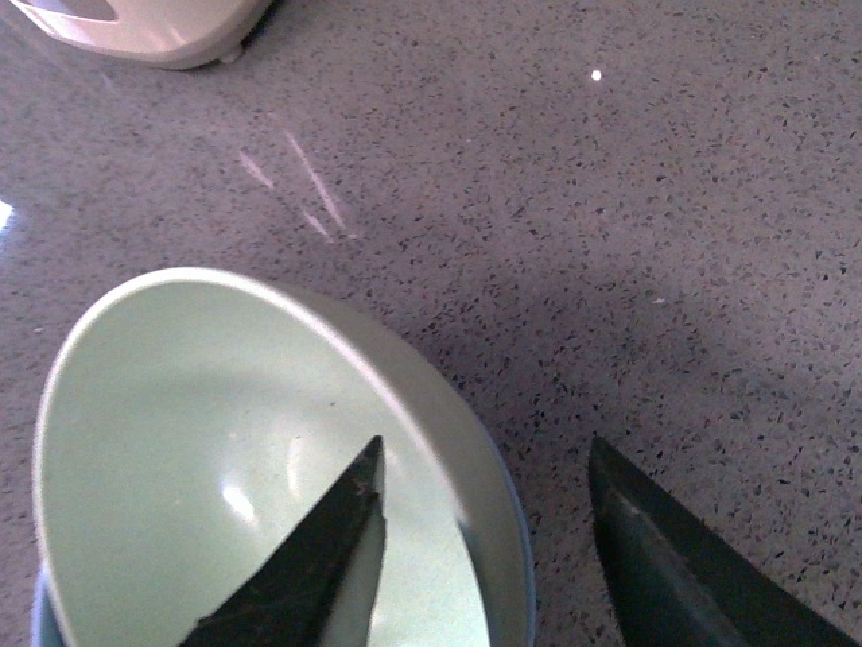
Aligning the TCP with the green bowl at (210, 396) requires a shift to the left.
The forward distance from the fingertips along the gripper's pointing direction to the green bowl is 5.5 centimetres.
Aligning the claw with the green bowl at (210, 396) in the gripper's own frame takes 7.6 centimetres to the left and 3.0 centimetres down.
